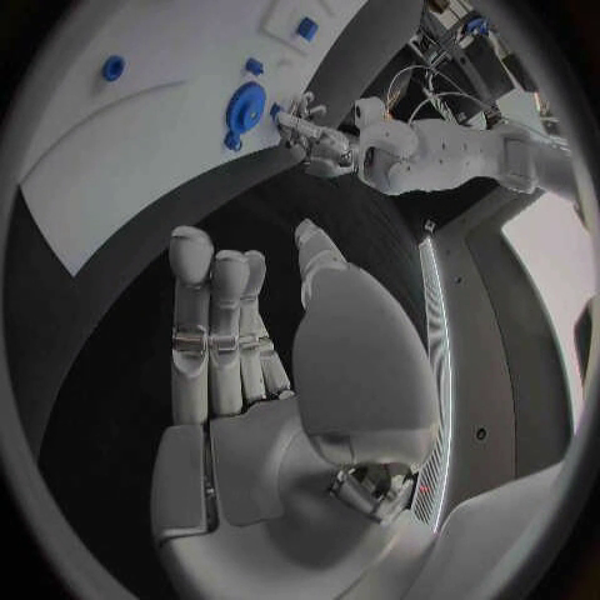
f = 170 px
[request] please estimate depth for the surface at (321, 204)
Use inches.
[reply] 42.9 in
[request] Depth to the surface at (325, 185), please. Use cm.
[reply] 119.3 cm
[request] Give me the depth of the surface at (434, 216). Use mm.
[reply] 2069 mm
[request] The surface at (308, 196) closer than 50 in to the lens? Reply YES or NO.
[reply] YES
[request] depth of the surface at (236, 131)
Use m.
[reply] 0.166 m
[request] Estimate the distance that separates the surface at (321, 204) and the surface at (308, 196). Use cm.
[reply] 11.6 cm
